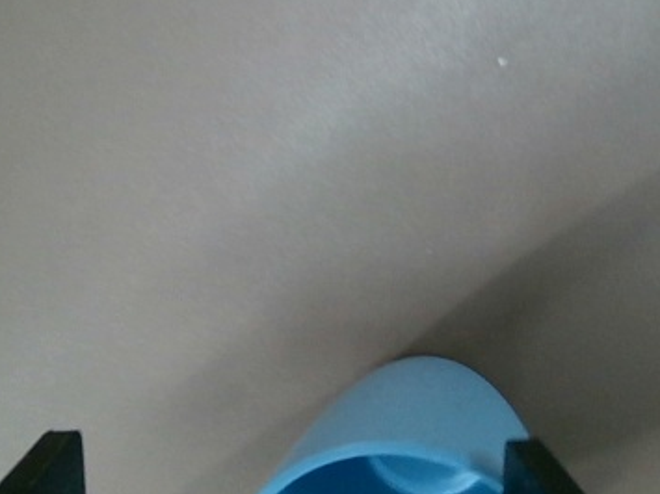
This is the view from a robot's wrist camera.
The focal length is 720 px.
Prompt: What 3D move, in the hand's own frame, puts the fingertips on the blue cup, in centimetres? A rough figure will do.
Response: 2 cm to the right, 0 cm up, 0 cm back

